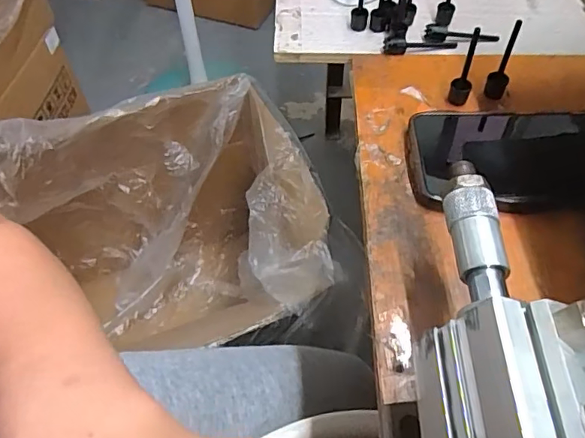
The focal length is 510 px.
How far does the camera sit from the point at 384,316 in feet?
0.94

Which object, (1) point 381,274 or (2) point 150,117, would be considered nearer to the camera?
(1) point 381,274

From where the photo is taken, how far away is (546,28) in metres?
0.44

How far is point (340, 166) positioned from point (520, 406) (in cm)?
116.4

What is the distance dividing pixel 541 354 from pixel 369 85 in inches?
10.13

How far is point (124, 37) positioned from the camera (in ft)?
5.19

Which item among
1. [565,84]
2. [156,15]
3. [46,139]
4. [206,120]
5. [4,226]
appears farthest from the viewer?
[156,15]

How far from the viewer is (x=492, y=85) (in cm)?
36.6

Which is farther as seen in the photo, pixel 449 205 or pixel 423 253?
pixel 423 253

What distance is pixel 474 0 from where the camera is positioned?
18.02 inches

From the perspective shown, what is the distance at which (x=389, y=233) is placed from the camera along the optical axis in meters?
0.31

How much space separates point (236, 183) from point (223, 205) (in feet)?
0.19

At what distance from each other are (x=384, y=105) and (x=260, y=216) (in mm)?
360

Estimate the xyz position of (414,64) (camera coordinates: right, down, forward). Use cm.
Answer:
(9.8, -12.4, 40.0)

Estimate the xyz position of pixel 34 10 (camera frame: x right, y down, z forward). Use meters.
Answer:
(-0.566, -0.458, 1.102)

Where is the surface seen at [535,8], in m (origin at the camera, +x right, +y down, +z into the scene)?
(0.224, -0.194, 0.450)

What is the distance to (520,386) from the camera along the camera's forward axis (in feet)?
0.56

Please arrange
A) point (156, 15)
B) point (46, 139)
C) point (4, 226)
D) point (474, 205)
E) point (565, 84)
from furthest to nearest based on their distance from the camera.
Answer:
point (156, 15) > point (46, 139) > point (565, 84) > point (4, 226) > point (474, 205)

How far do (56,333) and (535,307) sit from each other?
0.19m

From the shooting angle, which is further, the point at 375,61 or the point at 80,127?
the point at 80,127

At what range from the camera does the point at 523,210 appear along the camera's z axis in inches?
12.46

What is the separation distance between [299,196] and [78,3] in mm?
1408

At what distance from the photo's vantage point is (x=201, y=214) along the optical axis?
1.00 m
